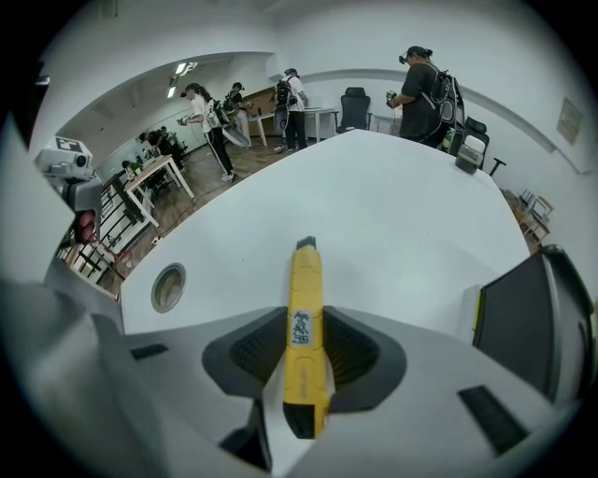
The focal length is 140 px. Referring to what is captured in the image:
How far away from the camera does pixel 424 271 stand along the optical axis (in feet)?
0.377

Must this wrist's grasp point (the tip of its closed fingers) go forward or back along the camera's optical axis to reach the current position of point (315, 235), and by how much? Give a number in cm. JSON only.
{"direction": "forward", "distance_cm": 5.3}

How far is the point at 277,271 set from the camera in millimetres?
136

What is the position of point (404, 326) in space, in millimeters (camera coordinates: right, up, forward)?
(95, -83, 102)

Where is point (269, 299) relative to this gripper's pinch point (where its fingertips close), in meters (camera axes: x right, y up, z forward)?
(-0.023, -0.003, 0.012)

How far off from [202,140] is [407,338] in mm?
6057

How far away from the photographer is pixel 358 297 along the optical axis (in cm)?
11.1

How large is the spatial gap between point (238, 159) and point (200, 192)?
122.8cm

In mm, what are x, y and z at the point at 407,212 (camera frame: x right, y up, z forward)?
(148, 35, 170)

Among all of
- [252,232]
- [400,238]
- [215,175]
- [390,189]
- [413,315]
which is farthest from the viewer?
[215,175]

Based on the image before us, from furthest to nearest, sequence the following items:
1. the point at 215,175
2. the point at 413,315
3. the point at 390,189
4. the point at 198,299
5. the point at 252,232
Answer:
the point at 215,175 → the point at 390,189 → the point at 252,232 → the point at 198,299 → the point at 413,315

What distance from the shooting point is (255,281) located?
13.1cm

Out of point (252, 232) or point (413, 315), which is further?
point (252, 232)

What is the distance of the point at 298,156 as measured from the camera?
32.6 centimetres

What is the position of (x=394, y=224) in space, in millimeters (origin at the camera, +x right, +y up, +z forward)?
(116, 16, 158)

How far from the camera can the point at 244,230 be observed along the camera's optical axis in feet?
0.581

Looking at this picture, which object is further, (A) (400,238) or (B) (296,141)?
(B) (296,141)

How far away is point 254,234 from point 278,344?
0.408 ft

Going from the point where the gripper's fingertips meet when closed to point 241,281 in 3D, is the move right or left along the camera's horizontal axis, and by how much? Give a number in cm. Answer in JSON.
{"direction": "left", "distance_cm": 5.5}

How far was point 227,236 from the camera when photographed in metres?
0.173

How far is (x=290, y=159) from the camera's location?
1.041 ft

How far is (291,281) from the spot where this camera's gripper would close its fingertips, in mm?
19

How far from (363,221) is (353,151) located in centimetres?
26.6

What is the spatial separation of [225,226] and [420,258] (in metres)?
0.249

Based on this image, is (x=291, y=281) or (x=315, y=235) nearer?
(x=291, y=281)

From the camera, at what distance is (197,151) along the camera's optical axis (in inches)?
156.36
